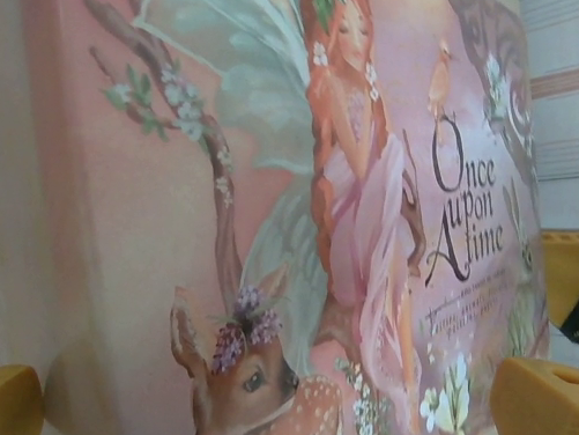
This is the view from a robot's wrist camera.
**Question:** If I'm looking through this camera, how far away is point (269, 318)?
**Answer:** 9.1 centimeters or so.

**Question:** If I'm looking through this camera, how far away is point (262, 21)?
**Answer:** 9.2 centimeters or so.

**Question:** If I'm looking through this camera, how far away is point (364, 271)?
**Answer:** 11.7 centimeters or so.

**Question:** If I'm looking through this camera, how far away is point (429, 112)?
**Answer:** 14.6 centimeters or so.

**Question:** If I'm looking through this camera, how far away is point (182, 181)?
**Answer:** 7.8 centimeters or so.

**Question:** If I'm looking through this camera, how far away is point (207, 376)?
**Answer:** 7.9 centimeters or so.

